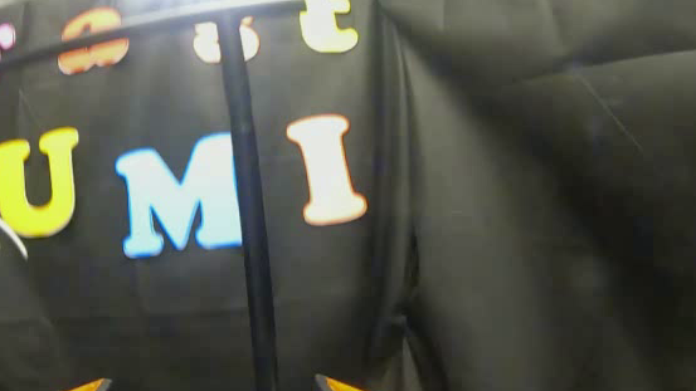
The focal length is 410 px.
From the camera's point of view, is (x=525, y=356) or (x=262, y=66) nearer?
(x=525, y=356)

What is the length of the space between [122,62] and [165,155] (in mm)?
352

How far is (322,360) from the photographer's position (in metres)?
0.94

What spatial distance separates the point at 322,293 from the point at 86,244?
598 mm

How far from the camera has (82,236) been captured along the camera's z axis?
80.4 cm

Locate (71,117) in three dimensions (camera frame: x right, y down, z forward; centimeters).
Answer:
(-70.9, -25.2, 85.7)

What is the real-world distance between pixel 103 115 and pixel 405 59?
869 mm

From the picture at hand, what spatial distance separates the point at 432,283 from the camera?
895mm

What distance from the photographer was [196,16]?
0.778 feet

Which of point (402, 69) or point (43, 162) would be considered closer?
point (43, 162)

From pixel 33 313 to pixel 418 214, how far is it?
100.5 centimetres

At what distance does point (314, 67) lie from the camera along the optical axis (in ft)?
3.51

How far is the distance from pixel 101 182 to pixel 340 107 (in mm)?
661

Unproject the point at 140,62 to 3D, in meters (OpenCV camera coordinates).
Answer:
(-0.538, -0.430, 0.938)

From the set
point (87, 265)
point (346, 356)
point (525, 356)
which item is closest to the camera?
point (525, 356)

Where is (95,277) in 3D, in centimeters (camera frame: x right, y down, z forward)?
(-58.9, 22.4, 79.4)

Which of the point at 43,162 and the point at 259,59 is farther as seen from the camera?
the point at 259,59

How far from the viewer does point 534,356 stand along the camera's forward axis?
62.1 centimetres

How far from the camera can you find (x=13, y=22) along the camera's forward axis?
83.4cm

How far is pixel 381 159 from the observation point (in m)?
1.07

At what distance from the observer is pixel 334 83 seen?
1.07m

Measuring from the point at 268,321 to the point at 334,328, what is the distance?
75.5 cm

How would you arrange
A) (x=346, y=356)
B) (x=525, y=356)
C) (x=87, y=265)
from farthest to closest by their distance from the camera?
1. (x=346, y=356)
2. (x=87, y=265)
3. (x=525, y=356)
